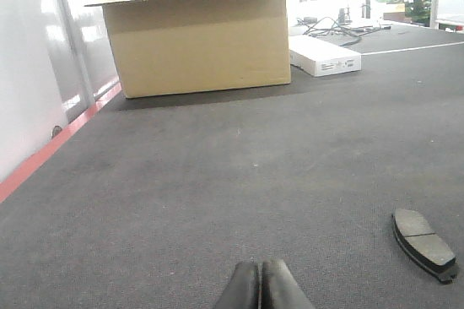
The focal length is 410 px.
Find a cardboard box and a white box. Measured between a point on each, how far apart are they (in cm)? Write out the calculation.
Cardboard box: pixel (173, 46), depth ≈ 107.8 cm
White box: pixel (317, 56), depth ≈ 120.4 cm
Gap in the image plane ≈ 39.0 cm
Depth gap = 120.4 - 107.8 = 12.6 cm
Straight-line distance = √(gap in the image plane² + depth gap²) = √(39.0² + 12.6²) = 41.0 cm
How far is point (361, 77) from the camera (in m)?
1.13
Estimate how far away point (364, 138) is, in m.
0.69
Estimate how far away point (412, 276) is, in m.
0.37
